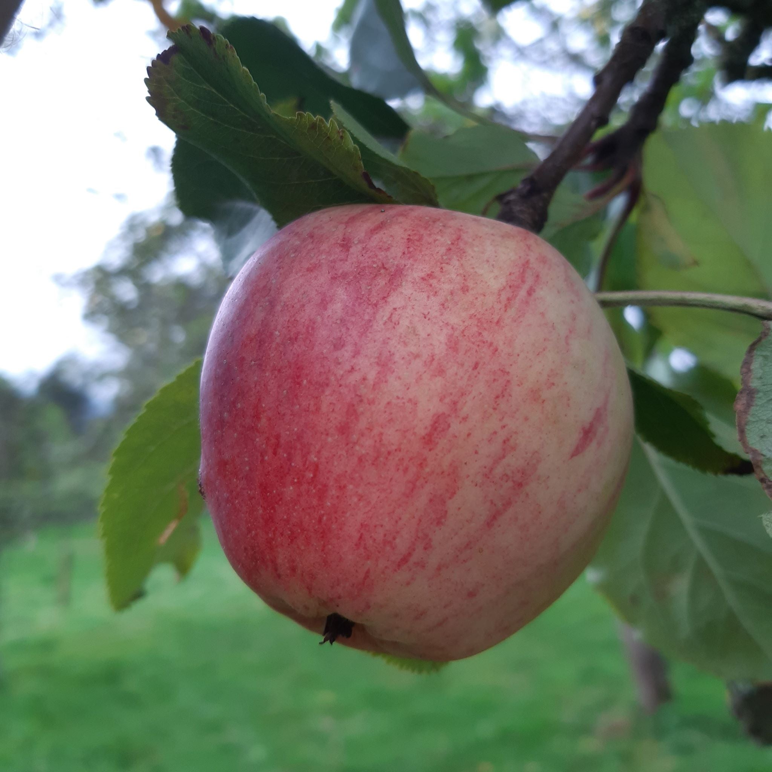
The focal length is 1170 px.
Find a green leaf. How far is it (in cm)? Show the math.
Location: (153, 492)
Edges: (123, 607), (195, 362)
Span in the image = √((195 - 123)² + (607 - 362)²) = 255 px
Physical span ≈ 5.2 cm
Depth = focal length · physical span / span in the image = 1170 · 5.2 / 255 = 23.9 cm
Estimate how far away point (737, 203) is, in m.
0.255
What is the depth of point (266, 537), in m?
0.181
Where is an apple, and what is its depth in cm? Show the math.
Location: (411, 428)
Edges: (377, 205), (441, 659)
Span in the image = √((441 - 377)² + (659 - 205)²) = 458 px
Physical span ≈ 7.1 cm
Depth = focal length · physical span / span in the image = 1170 · 7.1 / 458 = 18.1 cm
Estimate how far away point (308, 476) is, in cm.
17.7
